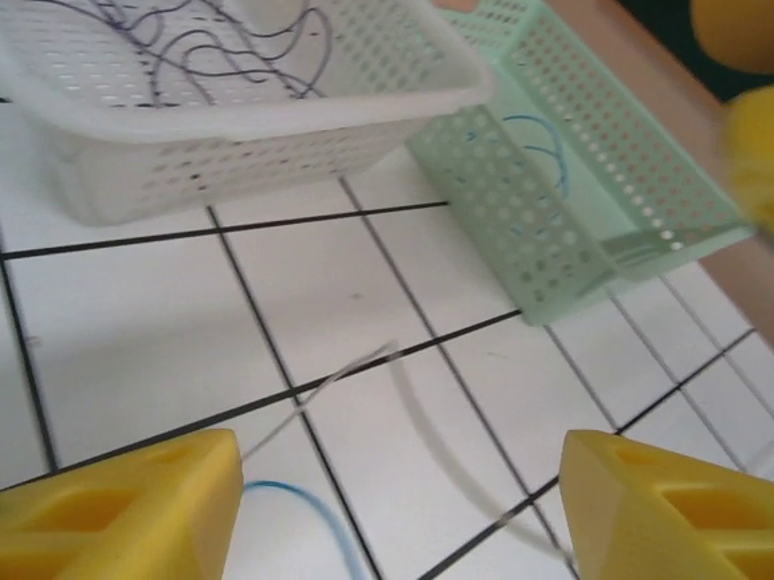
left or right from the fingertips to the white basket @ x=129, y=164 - left
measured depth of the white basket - 20.0 cm
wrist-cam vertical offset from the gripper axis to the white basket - 1.6 cm up
